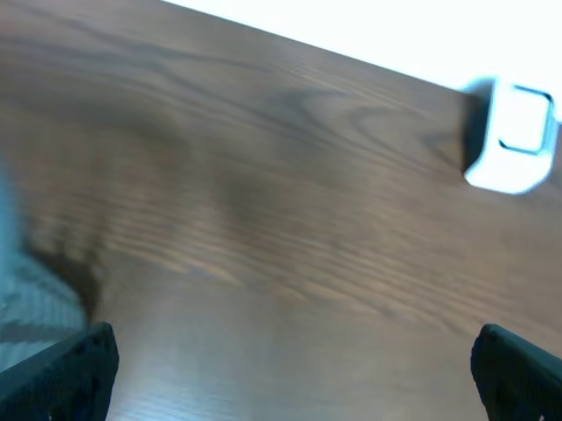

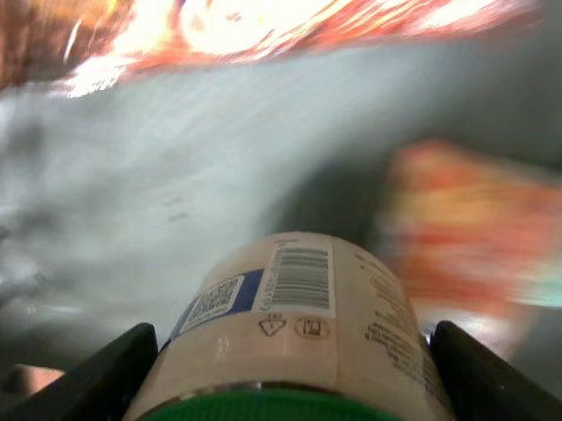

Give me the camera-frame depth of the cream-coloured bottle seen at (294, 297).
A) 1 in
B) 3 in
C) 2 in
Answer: B)
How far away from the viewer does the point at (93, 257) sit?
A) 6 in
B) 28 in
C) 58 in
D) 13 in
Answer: A)
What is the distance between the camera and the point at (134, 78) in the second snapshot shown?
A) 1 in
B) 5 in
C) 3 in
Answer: B)
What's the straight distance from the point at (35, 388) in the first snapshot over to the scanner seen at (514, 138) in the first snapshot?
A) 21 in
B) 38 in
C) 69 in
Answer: A)
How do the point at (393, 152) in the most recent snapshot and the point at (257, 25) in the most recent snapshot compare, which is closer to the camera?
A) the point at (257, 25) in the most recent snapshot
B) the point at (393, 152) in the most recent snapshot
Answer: A)
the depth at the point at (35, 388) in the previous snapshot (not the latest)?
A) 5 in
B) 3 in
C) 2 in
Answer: B)
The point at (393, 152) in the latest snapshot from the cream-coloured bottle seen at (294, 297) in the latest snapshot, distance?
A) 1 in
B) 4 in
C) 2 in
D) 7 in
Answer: B)
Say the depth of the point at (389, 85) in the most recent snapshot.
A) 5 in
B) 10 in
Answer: A)
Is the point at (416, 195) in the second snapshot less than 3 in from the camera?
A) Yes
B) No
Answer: B)
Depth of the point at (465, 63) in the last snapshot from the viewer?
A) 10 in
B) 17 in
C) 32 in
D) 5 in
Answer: D)
